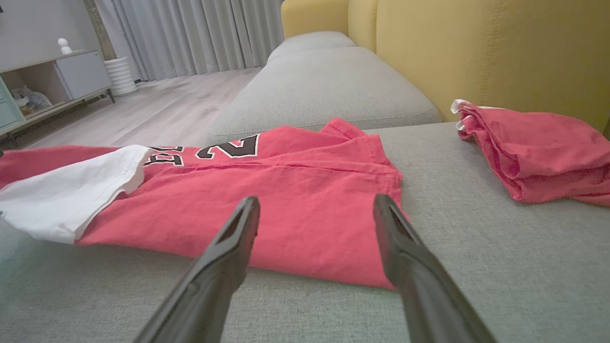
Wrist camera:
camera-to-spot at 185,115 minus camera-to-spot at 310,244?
1.84 m
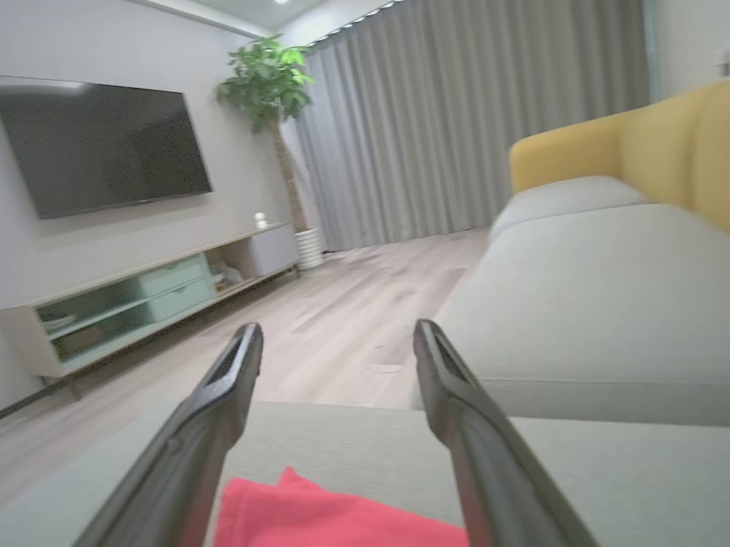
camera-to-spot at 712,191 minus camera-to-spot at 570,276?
0.34 m
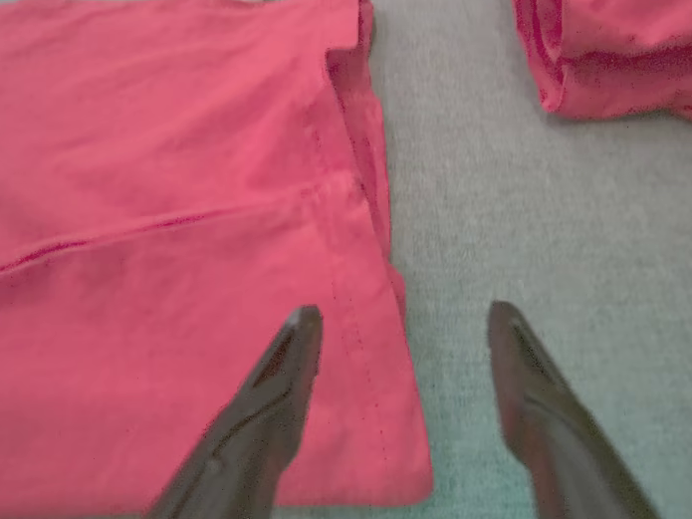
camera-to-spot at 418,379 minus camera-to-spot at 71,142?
-0.06 m
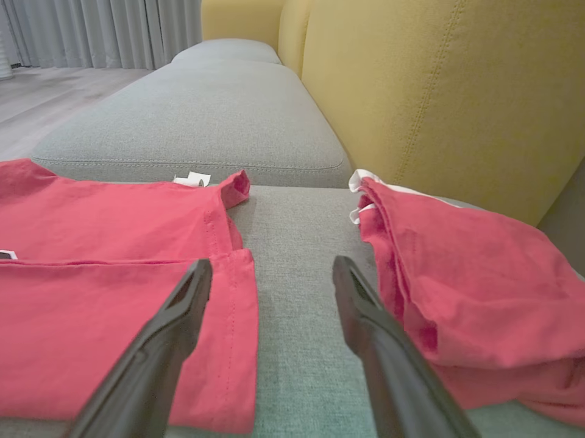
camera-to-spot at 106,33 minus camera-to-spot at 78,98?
0.90 m
